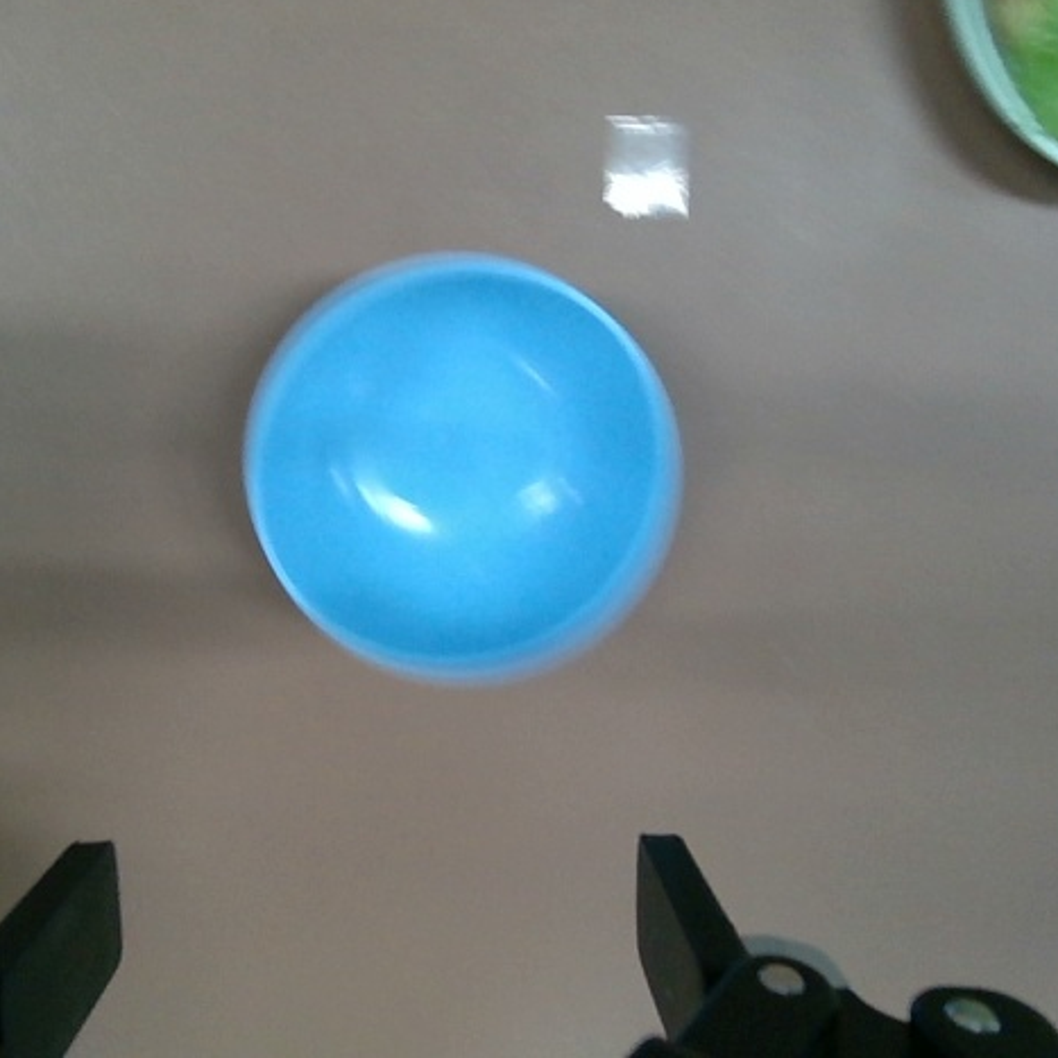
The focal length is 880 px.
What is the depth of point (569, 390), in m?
0.300
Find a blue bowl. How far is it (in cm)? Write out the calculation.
Position in the image: (463, 456)
Opposite edges: (463, 254), (463, 680)
Size in pixels = 680 - 254 = 426 px
Physical size ≈ 13.9 cm
Distance = focal length · physical size / size in pixels = 880 · 13.9 / 426 = 28.7 cm
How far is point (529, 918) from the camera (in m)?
0.390
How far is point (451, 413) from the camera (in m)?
0.313
